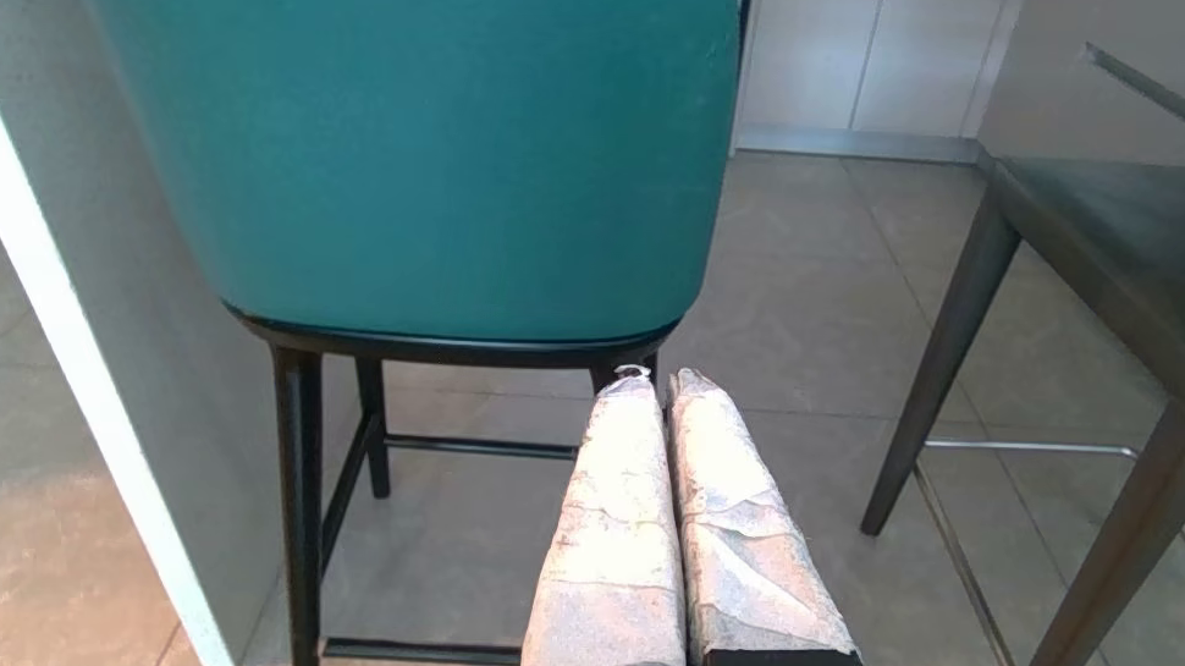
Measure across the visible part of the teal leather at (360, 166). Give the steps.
Physical size ≈ 34.5 cm
Endpoints: (155, 166), (722, 166)
Apparent size = 722 - 155 = 567 px
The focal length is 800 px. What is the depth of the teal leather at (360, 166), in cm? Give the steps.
Depth = focal length * physical size / apparent size = 800 * 34.5 / 567 = 48.7 cm
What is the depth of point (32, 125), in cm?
55.8
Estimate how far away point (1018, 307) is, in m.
1.74
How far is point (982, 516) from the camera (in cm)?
123.8
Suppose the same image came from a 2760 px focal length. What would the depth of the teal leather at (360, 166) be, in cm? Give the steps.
Depth = focal length * physical size / apparent size = 2760 * 34.5 / 567 = 167.9 cm
